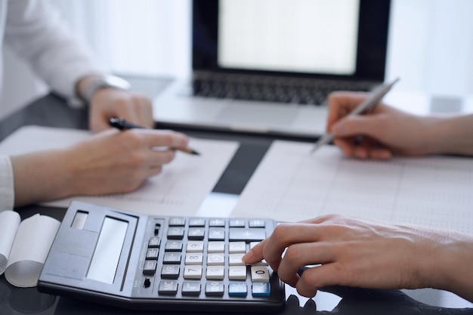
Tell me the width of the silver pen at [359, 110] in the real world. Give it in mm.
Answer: 10
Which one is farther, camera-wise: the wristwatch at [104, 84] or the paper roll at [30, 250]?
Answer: wristwatch
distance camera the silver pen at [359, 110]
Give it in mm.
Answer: 1065
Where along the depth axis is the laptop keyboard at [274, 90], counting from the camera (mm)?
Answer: 1231
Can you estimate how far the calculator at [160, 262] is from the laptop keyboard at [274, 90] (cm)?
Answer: 46.2
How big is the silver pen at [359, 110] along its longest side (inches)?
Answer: 5.1
